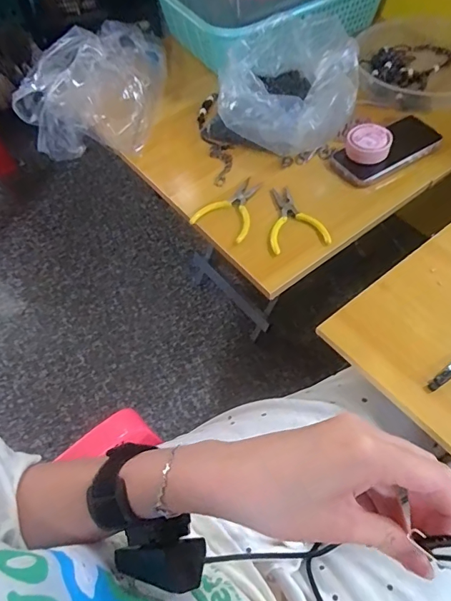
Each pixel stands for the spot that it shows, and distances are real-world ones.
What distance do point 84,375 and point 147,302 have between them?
0.243 metres

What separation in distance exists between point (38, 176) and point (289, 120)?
1.066m

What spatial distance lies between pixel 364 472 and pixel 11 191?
4.781 feet

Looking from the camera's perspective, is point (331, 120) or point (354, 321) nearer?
point (354, 321)

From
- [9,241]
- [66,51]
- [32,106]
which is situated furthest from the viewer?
[9,241]

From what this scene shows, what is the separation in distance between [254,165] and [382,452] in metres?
0.514

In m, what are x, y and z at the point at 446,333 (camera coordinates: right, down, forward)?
(0.226, 0.035, 0.449)

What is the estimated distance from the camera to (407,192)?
60.7cm

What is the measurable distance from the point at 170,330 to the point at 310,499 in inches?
34.78

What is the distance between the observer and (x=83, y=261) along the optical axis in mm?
1225

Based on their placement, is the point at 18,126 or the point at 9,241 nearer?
the point at 9,241

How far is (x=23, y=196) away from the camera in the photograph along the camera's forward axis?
139.4cm

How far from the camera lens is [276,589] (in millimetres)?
419

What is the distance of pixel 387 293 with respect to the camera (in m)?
0.481

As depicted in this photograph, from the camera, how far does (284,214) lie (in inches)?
23.65

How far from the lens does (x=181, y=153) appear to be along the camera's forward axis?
68.8 cm

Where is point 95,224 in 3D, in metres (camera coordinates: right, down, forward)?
(-0.381, -0.218, 1.304)

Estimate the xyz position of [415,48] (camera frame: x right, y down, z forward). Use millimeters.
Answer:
(331, -435, 797)

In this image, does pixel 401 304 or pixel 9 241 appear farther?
pixel 9 241

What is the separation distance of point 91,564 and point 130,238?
105.4cm

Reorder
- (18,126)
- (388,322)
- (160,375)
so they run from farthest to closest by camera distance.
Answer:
1. (18,126)
2. (160,375)
3. (388,322)

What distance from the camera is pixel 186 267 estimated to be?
1.189 metres

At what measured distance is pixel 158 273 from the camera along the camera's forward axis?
1189 millimetres
